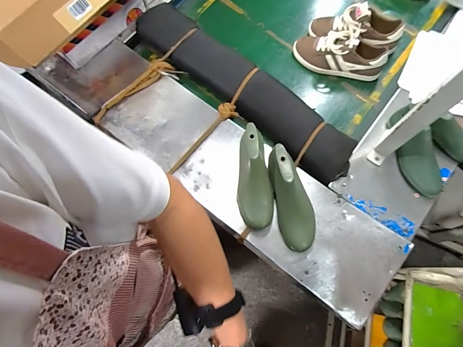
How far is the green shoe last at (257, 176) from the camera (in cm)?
69.6
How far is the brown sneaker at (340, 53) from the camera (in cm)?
83.8
